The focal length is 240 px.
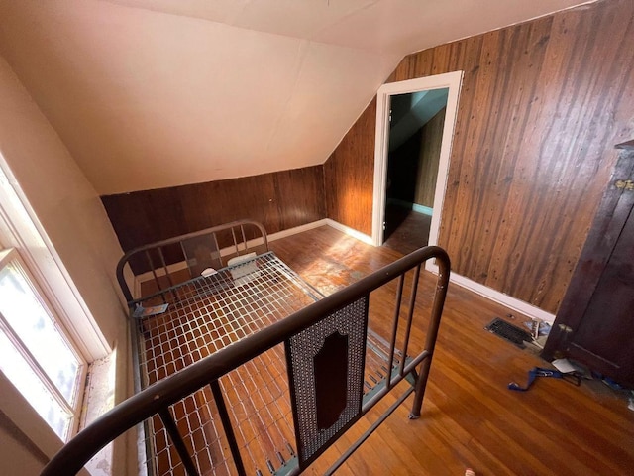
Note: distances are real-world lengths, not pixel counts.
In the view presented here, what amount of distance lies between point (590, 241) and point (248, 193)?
10.2 ft

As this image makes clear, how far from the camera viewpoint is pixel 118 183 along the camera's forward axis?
2299 millimetres

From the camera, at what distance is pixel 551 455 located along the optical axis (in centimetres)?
118

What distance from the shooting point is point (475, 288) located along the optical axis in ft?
7.42

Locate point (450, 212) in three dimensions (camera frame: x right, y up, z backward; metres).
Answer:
(1.27, 0.24, -2.29)

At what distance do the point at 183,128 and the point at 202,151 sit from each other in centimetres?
37

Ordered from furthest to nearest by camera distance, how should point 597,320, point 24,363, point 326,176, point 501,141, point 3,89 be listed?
point 326,176 → point 501,141 → point 597,320 → point 3,89 → point 24,363

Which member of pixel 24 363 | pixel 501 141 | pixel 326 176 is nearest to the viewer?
pixel 24 363

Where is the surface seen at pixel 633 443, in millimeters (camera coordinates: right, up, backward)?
(1565, -1017, -1194)

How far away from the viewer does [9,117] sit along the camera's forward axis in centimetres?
105

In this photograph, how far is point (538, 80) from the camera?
158 cm

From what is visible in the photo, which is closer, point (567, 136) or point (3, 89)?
point (3, 89)

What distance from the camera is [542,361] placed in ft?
5.30

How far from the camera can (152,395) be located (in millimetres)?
458

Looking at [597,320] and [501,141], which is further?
[501,141]

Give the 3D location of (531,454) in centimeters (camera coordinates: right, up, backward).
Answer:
(105, -106, -119)

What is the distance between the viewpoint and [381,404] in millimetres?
1423

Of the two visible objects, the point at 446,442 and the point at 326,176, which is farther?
the point at 326,176

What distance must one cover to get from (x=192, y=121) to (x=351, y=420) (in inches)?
87.0

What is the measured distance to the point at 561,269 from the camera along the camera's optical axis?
1716 millimetres

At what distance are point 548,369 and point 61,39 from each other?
3274 mm

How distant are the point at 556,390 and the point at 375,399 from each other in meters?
1.29

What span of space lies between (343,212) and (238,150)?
1740 millimetres
